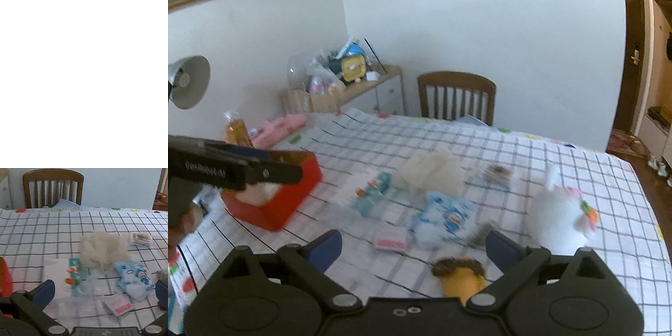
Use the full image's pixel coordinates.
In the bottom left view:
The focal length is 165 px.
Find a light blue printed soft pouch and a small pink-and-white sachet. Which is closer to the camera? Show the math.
Light blue printed soft pouch: at (134, 277), depth ≈ 37.6 cm
Small pink-and-white sachet: at (119, 305), depth ≈ 31.1 cm
Depths: 31.1 < 37.6
Closer: small pink-and-white sachet
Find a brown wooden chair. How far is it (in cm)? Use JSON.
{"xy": [53, 188], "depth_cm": 114.2}
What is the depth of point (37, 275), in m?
0.356
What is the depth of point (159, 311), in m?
0.316
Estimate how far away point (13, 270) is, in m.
0.355
